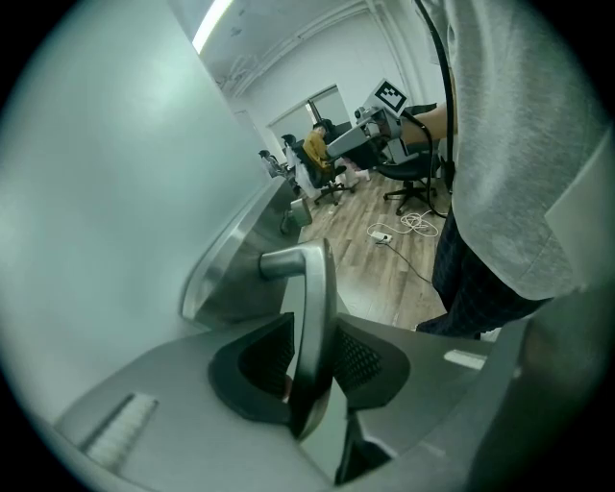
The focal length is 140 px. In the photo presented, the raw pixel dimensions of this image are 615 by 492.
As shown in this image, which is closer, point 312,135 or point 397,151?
point 397,151

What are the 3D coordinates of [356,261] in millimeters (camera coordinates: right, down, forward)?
(436, 164, 1215)

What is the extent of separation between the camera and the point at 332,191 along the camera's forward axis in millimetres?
2106

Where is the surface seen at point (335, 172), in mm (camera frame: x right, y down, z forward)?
(388, -959, 1813)

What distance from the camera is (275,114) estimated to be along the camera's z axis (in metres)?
2.678

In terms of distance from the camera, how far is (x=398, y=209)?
51.85 inches

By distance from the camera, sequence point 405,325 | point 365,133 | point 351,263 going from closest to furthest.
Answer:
point 365,133 → point 405,325 → point 351,263

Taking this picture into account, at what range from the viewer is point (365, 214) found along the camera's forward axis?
5.229 feet

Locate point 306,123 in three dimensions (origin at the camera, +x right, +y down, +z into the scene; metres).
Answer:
(-0.023, -2.646, 2.638)

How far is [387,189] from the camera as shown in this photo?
1.742 metres

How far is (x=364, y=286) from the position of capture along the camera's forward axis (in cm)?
102.6

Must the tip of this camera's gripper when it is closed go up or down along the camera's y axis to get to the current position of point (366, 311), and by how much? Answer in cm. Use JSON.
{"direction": "down", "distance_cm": 42.0}

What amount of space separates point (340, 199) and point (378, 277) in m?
1.396

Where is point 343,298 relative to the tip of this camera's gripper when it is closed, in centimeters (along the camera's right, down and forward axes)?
(27.1, 37.0, 93.4)

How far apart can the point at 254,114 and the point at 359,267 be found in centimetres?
410.7

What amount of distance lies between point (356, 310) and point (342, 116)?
10.388 ft

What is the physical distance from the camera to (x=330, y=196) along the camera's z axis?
2.290m

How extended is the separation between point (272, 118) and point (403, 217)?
3588 millimetres

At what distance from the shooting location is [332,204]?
208.3 cm

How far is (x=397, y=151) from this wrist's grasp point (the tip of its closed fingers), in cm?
30.1

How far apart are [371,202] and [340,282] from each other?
1.141 meters

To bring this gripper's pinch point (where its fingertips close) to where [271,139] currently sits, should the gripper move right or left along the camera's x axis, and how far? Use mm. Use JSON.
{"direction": "left", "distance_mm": 916}

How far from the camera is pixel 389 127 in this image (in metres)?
0.186

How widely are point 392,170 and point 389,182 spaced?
2.576 feet

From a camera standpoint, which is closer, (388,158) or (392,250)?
(388,158)

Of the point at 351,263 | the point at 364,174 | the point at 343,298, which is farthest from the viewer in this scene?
the point at 364,174

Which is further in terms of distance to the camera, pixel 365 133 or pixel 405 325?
pixel 405 325
